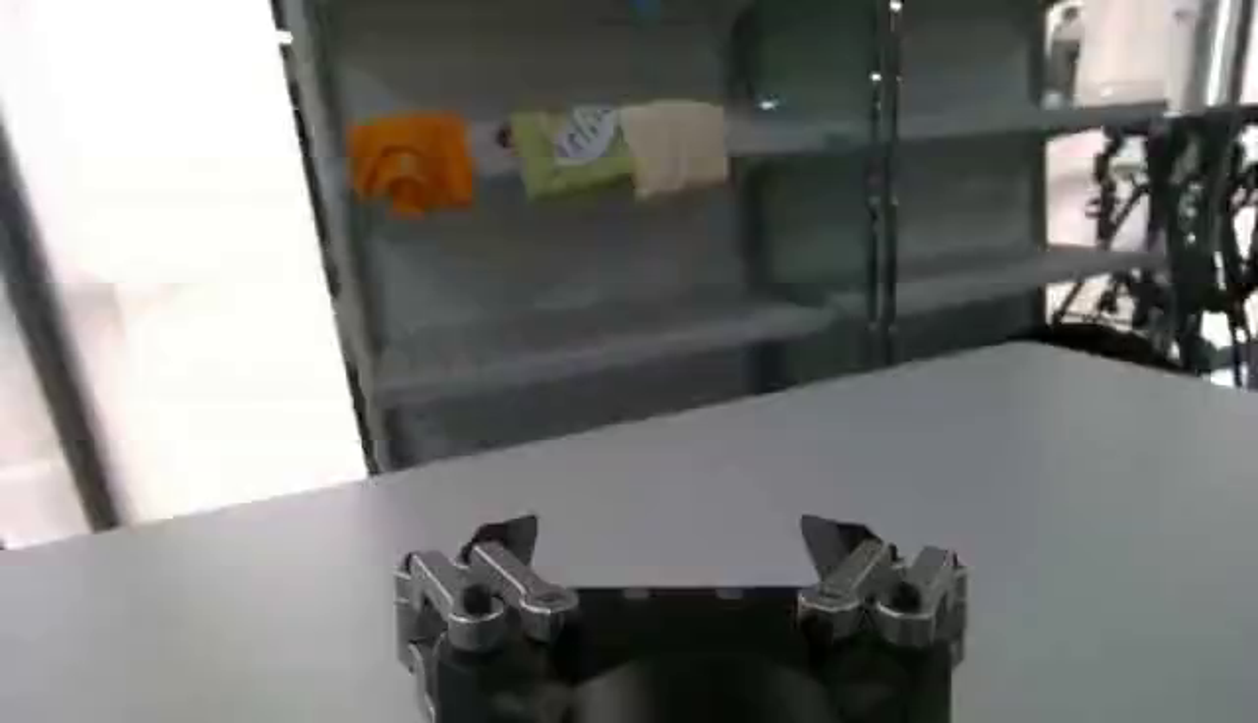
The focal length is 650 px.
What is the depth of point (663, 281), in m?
1.608
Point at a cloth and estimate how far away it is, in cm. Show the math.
Location: (413, 169)
Edge pixels: (353, 169), (471, 159)
Size in pixels = √((471 − 353)² + (169 − 159)²) = 118 px
Physical size ≈ 18.1 cm
Depth = focal length × physical size / size in pixels = 650 × 18.1 / 118 = 99.7 cm
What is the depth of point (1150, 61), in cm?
192.8
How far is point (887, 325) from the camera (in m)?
1.265
